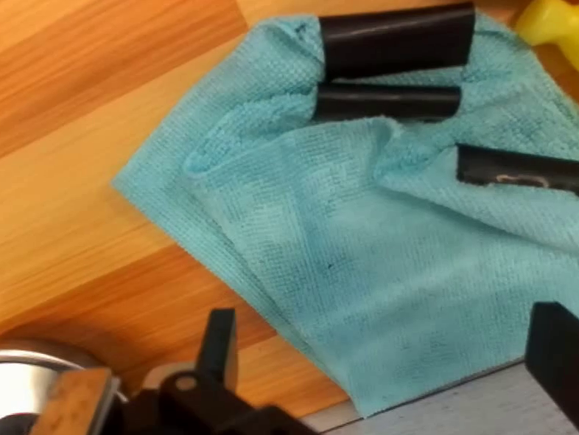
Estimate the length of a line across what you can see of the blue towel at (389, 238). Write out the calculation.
Physical size ≈ 13.6 cm
Edge pixels: (293, 344), (543, 71)
Size in the image = sqrt((543 - 293)^2 + (344 - 71)^2) = 370 px
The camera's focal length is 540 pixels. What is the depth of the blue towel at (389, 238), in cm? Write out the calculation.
Depth = focal length * physical size / size in the image = 540 * 13.6 / 370 = 19.8 cm
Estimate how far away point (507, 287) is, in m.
0.202
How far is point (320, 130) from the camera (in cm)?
18.8
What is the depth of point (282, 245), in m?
0.204
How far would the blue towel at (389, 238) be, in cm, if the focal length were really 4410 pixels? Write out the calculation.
Depth = focal length * physical size / size in the image = 4410 * 13.6 / 370 = 162.1 cm
